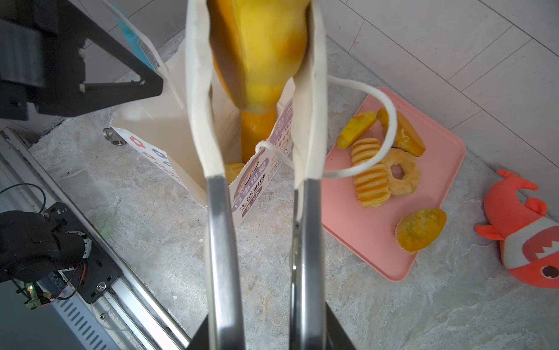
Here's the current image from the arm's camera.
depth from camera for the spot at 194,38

66 mm

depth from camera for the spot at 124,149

447 mm

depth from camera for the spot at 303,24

76 mm

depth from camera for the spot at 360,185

419 mm

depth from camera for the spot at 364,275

414 mm

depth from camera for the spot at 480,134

474 mm

